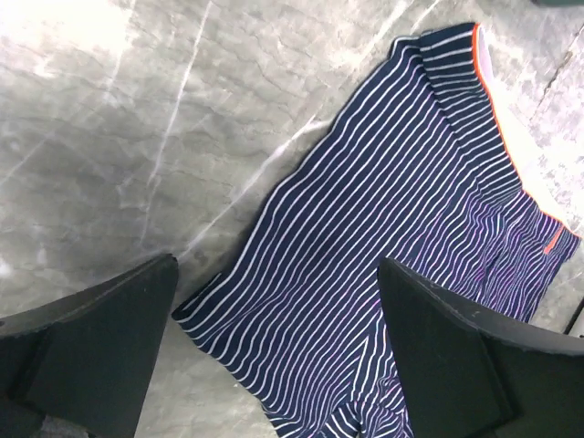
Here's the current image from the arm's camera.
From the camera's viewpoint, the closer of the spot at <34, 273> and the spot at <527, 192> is the spot at <34, 273>.
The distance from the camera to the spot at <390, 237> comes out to 215 millimeters.
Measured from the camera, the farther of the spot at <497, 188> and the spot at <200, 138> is the spot at <497, 188>.
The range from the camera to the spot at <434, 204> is 225 millimeters.
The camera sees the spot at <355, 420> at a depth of 254 millimeters.
